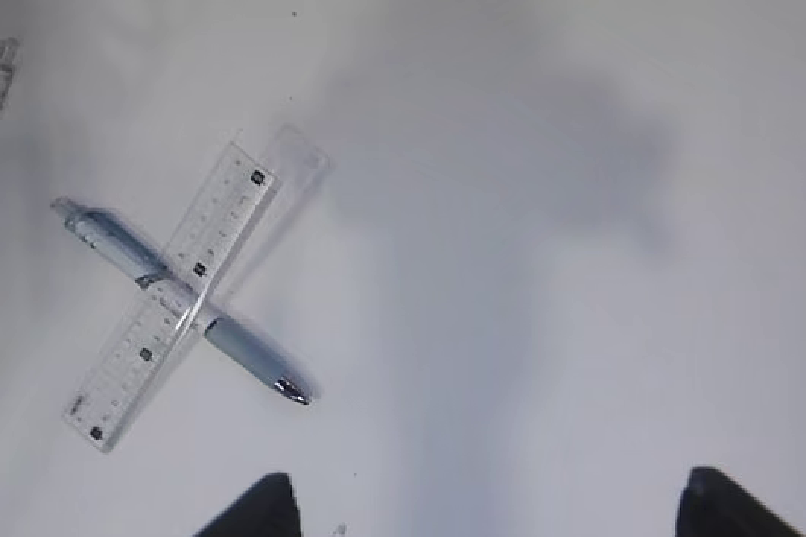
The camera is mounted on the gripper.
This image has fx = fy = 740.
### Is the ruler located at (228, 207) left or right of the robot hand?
Left

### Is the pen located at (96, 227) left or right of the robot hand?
Left

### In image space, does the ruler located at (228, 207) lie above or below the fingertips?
Above

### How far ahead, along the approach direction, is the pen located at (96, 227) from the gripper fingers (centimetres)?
23.7 centimetres

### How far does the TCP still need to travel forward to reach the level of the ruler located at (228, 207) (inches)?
8.6 inches

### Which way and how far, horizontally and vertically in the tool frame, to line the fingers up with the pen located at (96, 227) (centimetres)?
17.1 centimetres to the left; 2.4 centimetres down

